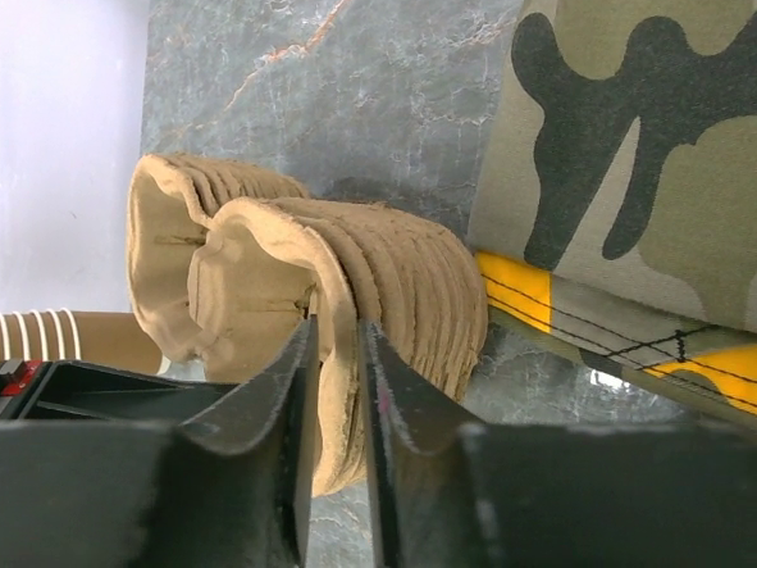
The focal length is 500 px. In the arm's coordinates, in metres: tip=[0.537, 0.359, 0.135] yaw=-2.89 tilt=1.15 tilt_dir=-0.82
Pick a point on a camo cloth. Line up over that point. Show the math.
Camo cloth: pixel (612, 225)
Going straight down, the gripper lands at: (415, 325)
Offset right in the image ≈ 0.053 m
Offset up in the image ≈ 0.033 m
Image right, in the arm's axes = (cos(yaw), sin(yaw)) = (cos(-2.89), sin(-2.89)) = (-0.969, -0.249)
Image up, in the arm's axes = (-sin(yaw), cos(yaw)) = (0.249, -0.969)
Move = offset right × image right + offset up × image up = 0.053 × (-0.969, -0.249) + 0.033 × (0.249, -0.969) = (-0.043, -0.045) m
New position = tip + move = (0.537, 0.359) + (-0.043, -0.045) = (0.494, 0.314) m
Distance to move = √((-0.043)² + (-0.045)²) = 0.062 m
Lined up before the move (within 0.02 m)? 0.062 ≥ 0.02, so no
